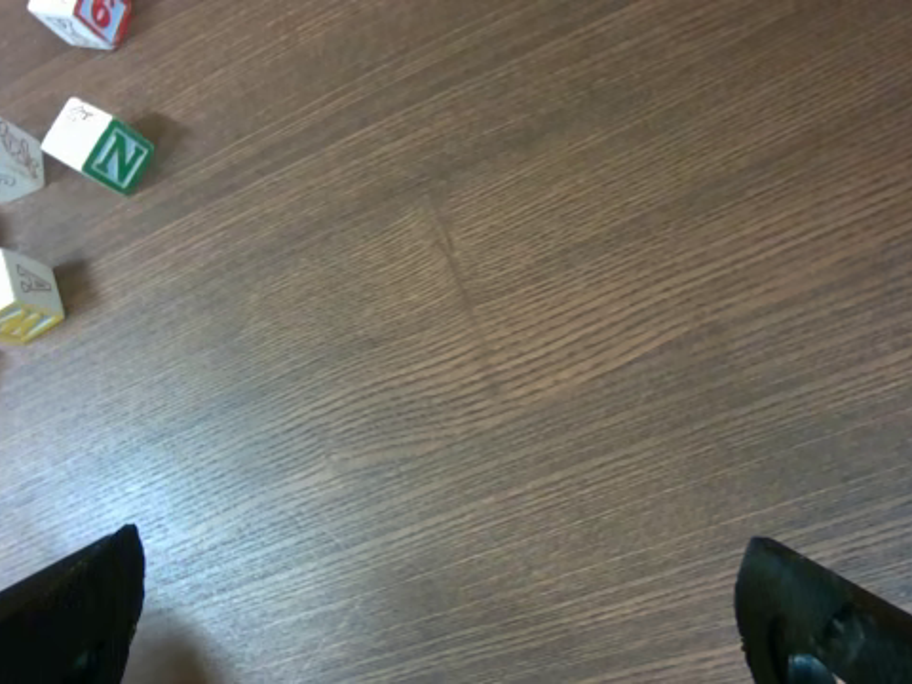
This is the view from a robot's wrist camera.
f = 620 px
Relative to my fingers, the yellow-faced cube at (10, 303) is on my left.
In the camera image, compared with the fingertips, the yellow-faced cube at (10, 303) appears higher.
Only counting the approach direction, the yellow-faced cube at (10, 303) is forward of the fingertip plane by 18.5 cm.
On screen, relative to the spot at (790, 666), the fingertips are higher.
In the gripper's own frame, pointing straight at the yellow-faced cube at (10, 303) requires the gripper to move down.
